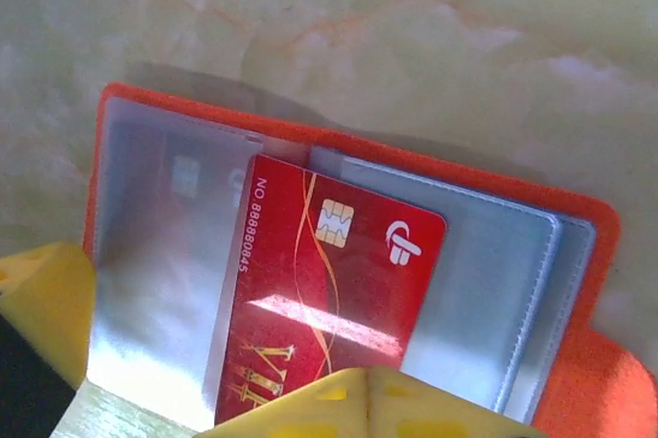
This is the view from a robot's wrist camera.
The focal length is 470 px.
Is the bright orange folding card holder at <602, 408> past the 30mm mark from the gripper's fingertips when measured in a straight line?
a) No
b) Yes

b) Yes

Toward the red credit card in the image: is the bright orange folding card holder at <602, 408> moved up or down?
a) up
b) down

a) up

Moving the bright orange folding card holder at <602, 408> toward the red credit card: is that a move to the left or to the right in this view?
a) left
b) right

a) left

If the gripper moves 20mm forward, will its fingertips overshoot the red credit card?
a) Yes
b) No

b) No

